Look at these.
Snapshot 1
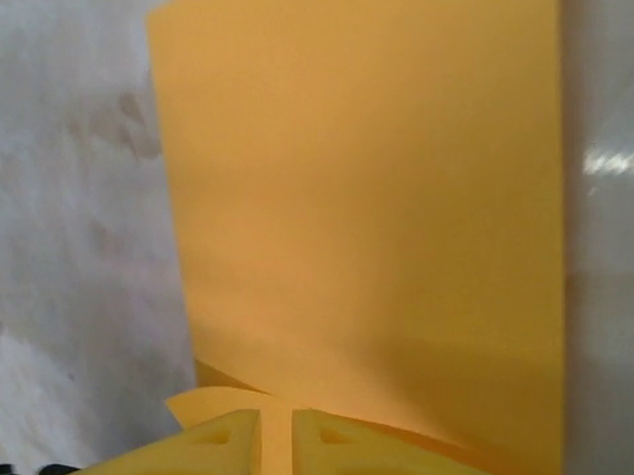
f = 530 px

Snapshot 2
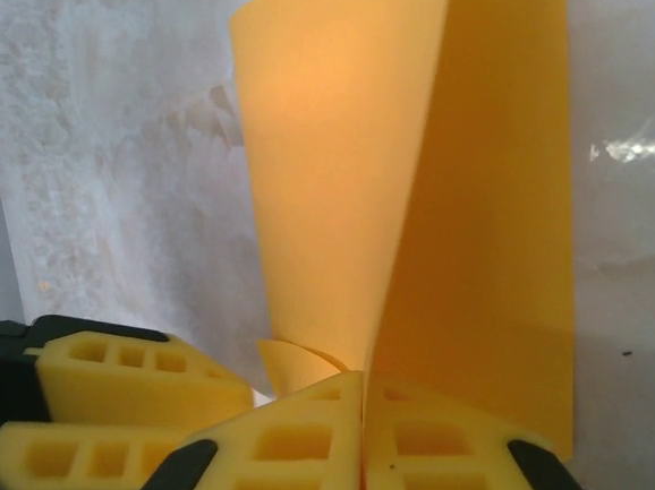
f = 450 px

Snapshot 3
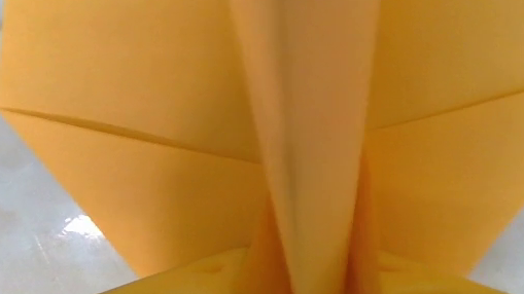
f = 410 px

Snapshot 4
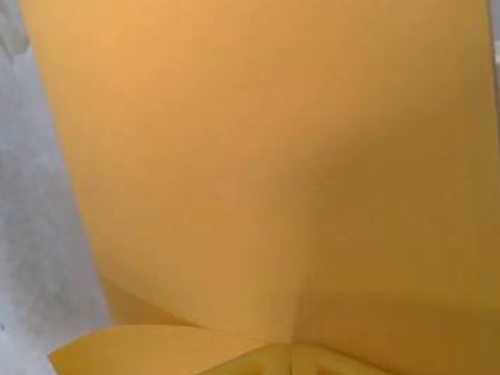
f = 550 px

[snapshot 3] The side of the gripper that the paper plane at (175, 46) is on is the left.
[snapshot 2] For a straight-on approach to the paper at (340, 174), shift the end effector 6 millimeters to the left and 37 millimeters up.
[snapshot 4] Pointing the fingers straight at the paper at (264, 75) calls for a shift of 5 millimeters to the left and 48 millimeters up.
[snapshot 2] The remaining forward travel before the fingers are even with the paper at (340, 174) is 33 millimeters.
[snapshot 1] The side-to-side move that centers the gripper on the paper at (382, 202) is 20 millimeters to the right.
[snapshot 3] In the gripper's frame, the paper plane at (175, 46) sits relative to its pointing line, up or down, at 49 millimeters up.
